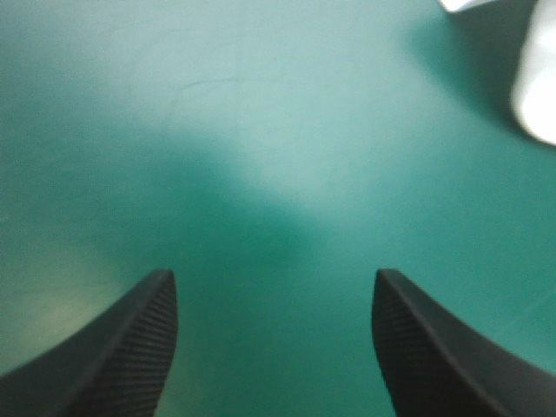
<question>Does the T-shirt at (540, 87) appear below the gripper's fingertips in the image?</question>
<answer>No.</answer>
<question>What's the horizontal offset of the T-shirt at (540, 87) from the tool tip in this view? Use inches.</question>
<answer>Should be 4.6 in right.</answer>
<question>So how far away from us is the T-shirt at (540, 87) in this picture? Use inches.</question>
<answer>It's about 7.6 in away.</answer>
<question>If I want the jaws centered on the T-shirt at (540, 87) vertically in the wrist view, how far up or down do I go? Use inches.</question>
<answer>A correction of 1.8 in up.</answer>
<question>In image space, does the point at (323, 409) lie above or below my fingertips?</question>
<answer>The point at (323, 409) appears below the fingertips in the frame.</answer>
